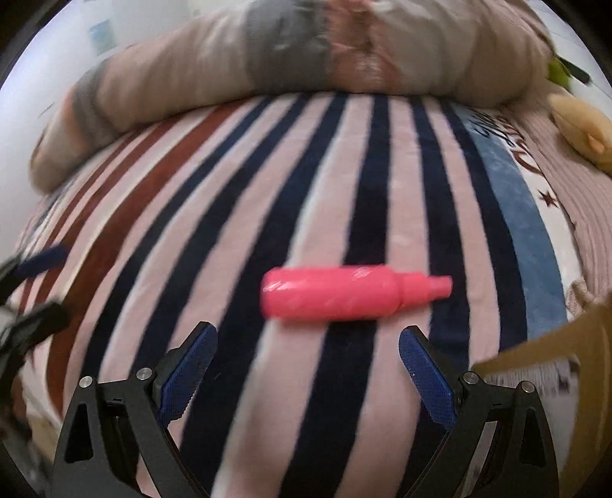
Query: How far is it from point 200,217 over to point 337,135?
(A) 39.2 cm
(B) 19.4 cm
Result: (B)
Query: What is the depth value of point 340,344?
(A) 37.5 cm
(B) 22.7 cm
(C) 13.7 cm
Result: (C)
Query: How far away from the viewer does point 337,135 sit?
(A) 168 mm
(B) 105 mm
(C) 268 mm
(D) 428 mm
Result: (C)
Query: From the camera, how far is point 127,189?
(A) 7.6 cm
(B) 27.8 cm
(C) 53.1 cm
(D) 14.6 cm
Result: (B)
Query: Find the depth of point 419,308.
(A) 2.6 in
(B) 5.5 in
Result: (B)
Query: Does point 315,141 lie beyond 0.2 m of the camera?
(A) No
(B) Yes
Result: (B)
